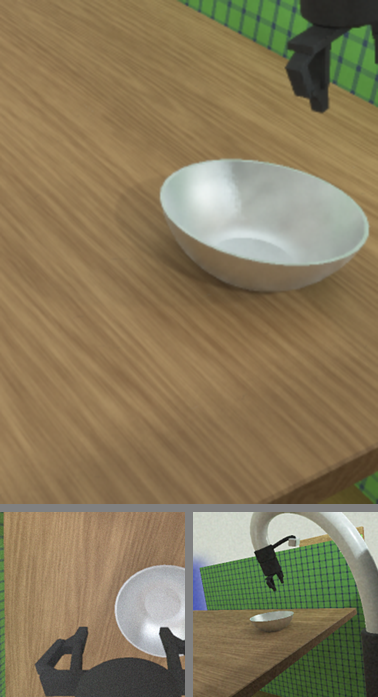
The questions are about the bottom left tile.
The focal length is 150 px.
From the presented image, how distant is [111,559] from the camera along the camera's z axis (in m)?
0.28

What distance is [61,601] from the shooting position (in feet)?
1.21

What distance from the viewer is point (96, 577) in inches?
12.19

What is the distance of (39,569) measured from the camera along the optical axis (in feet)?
1.17

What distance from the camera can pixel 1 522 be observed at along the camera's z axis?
49.3cm

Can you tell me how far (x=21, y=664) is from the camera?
1.676 ft
